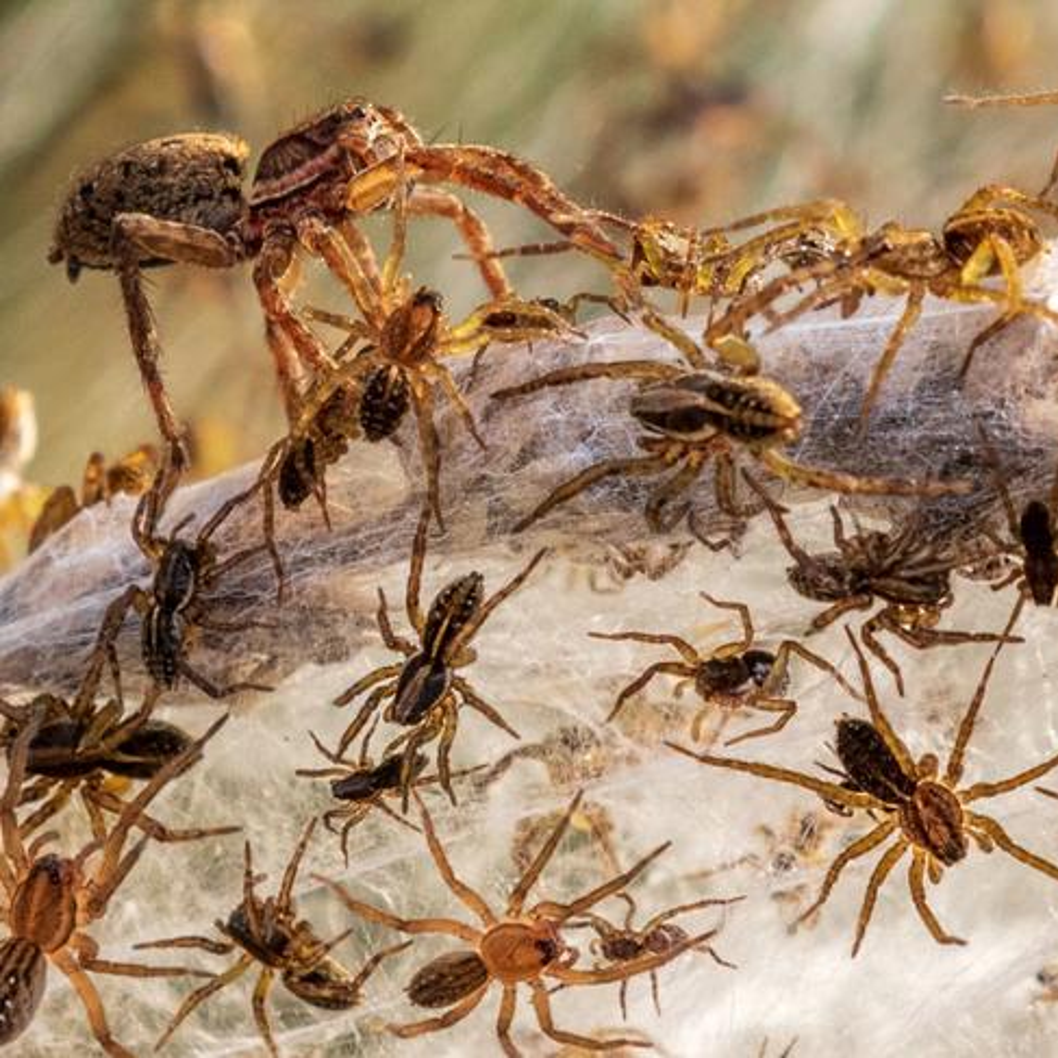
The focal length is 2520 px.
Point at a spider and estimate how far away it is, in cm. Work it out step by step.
Position in the image: (285, 216)
Edge pixels: (51, 250), (546, 181)
Span in the image = √((546 - 51)² + (250 - 181)²) = 500 px
Actual span ≈ 2.4 cm
Depth = focal length × actual span / span in the image = 2520 × 2.4 / 500 = 12.1 cm
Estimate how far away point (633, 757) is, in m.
0.112
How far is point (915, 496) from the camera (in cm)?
9.8
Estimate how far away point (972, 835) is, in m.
0.104
